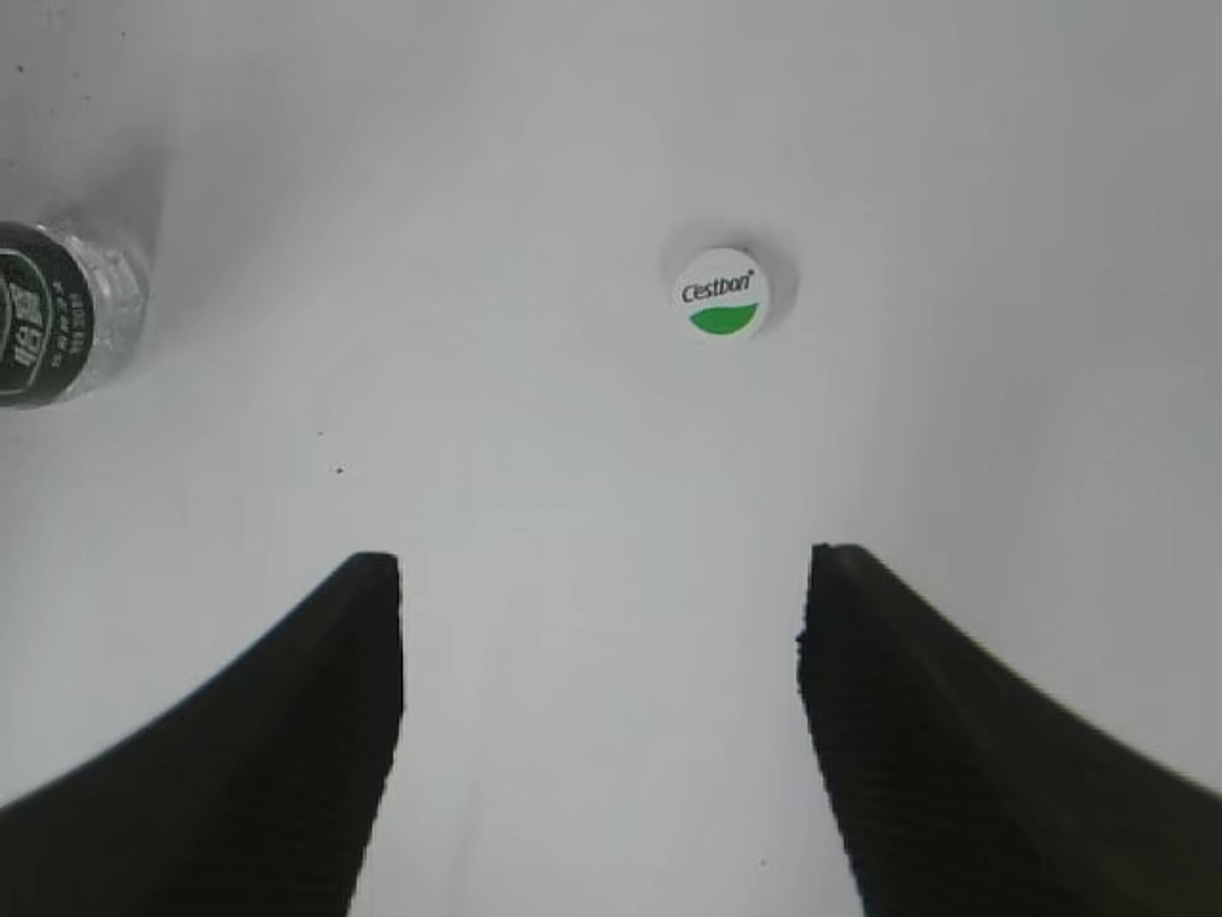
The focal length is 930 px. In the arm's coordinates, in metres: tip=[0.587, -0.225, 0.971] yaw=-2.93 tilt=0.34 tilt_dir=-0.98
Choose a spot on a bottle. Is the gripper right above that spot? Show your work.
Bottle: at (73, 285)
Spot straight below the gripper: (669, 436)
Gap right in the image ≈ -0.176 m
Gap up in the image ≈ 0.048 m
Image right, in the arm's axes = (cos(yaw), sin(yaw)) = (cos(-2.93), sin(-2.93)) = (-0.978, -0.210)
Image up, in the arm's axes = (-sin(yaw), cos(yaw)) = (0.210, -0.978)
Move = gap right · image right + gap up · image up = -0.176 · (-0.978, -0.210) + 0.048 · (0.210, -0.978) = (0.182, -0.010) m
Goal = tip + move = (0.587, -0.225) + (0.182, -0.010) = (0.769, -0.235) m
Length of the move = √(0.182² + (-0.010)²) = 0.182 m
Lined up (within 0.02 m)? 0.182 ≥ 0.02, so no
